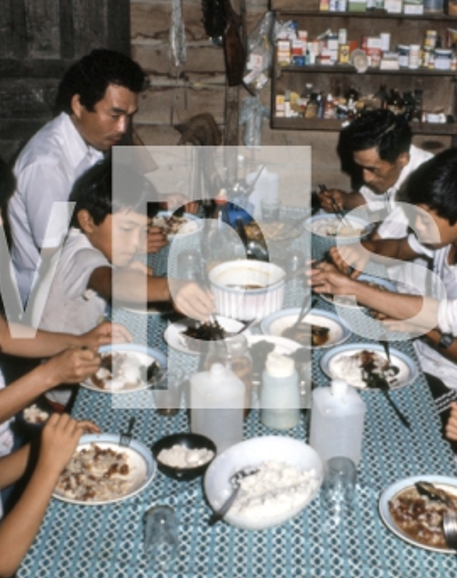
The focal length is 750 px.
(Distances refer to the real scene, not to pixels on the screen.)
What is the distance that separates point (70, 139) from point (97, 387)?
1922 mm

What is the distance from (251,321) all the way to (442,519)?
135 centimetres

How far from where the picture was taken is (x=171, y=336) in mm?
3239

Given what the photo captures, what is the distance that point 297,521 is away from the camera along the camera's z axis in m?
2.22

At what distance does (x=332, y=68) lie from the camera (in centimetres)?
555

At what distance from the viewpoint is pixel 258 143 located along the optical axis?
19.8ft

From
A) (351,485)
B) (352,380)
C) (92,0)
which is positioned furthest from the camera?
(92,0)

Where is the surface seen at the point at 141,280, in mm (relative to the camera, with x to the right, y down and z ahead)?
(-399, -40, 3441)

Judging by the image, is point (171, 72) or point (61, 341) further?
point (171, 72)

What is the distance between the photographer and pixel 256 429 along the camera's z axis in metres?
2.65

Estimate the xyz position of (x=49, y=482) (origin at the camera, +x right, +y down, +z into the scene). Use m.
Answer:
(-0.50, 0.54, 2.10)

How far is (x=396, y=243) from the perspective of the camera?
172 inches

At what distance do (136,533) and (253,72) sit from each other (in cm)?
430

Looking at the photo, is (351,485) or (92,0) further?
(92,0)

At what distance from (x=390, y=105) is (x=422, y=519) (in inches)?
160

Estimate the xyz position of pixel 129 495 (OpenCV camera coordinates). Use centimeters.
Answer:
(-30, 62, 227)

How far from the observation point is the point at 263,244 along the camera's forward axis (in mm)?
3879

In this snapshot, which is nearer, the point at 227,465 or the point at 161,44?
the point at 227,465

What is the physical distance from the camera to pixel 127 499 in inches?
90.0

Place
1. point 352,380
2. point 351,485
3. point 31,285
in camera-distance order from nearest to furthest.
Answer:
1. point 351,485
2. point 352,380
3. point 31,285

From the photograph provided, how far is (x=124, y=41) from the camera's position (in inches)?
226

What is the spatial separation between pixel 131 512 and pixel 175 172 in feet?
14.4

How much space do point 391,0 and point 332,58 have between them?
58 centimetres
